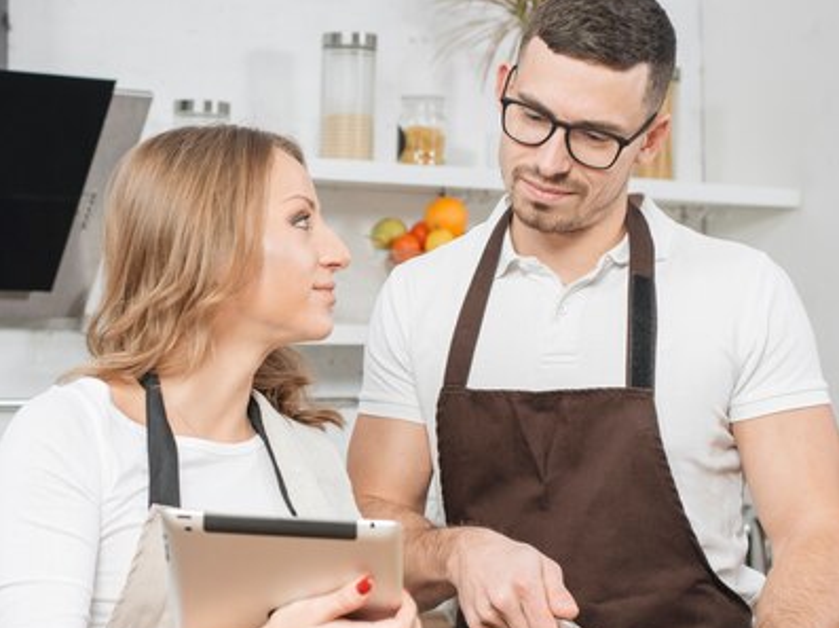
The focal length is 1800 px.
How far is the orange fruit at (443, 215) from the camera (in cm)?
396.1
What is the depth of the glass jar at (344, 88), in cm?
390.2
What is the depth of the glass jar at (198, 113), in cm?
368.2
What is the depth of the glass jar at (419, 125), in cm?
402.0
